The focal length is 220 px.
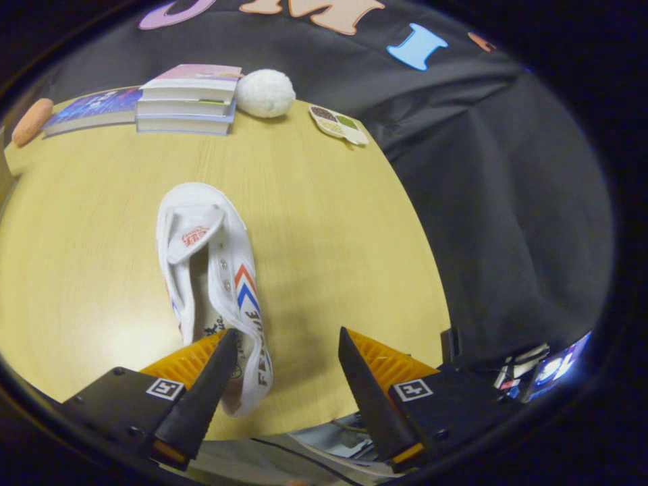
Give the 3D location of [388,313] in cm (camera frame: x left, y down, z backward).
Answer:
(-10.4, 12.5, -32.4)

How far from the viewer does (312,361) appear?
0.23 metres

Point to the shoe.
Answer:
[210, 283]

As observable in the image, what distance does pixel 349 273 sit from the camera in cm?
32.3

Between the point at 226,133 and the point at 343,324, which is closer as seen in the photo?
the point at 343,324

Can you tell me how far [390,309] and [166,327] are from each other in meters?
0.31

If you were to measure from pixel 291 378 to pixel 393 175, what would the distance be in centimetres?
56.8

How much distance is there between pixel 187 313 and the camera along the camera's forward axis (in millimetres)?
139

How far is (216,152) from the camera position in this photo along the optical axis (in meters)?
0.30

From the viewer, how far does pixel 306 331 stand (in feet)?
0.81

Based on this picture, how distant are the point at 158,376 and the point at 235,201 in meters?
0.26

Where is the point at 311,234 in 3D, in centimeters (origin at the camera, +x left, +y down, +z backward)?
(1.8, -1.4, -32.1)

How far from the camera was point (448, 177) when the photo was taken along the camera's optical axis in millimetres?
759

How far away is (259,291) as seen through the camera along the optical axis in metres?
0.24

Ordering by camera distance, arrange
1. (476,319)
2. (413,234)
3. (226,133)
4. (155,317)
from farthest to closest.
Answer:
(476,319) > (413,234) > (226,133) > (155,317)

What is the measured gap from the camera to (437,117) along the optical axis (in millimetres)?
690

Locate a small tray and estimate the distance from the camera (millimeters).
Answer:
[339, 125], 517 millimeters

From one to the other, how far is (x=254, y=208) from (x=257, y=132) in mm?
218

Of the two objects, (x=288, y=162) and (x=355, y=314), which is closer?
(x=355, y=314)

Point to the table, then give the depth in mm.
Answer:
(332, 223), 354 mm

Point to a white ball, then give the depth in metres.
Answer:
(264, 93), 0.317 metres

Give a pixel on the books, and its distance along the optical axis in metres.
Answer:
(187,108), 0.243 metres
